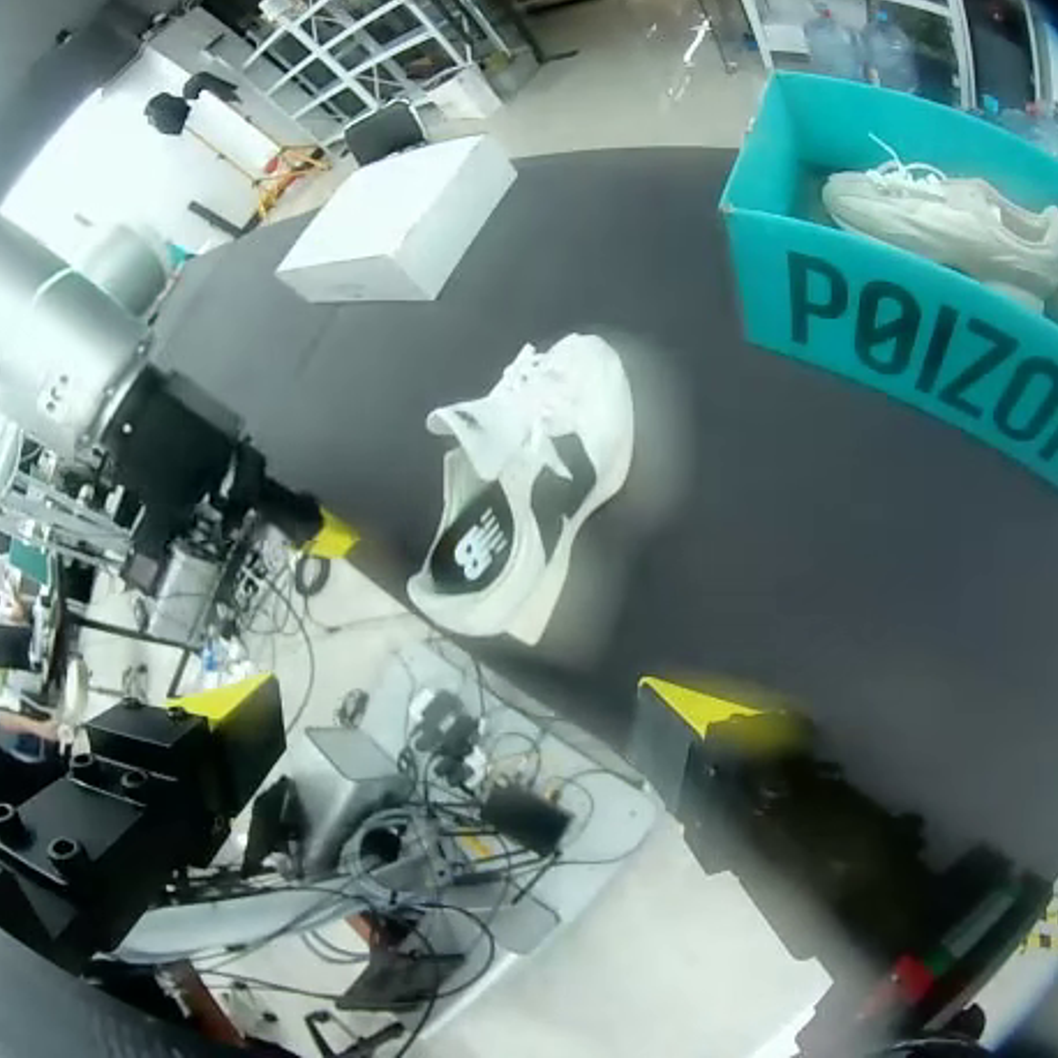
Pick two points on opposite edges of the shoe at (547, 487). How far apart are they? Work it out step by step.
Real span ≈ 14.5 cm
Edges: (444, 475), (614, 496)
Span in the image = √((614 - 444)² + (496 - 475)²) = 171 px
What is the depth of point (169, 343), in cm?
153.4
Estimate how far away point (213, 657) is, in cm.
194.6
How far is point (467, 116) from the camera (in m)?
2.594
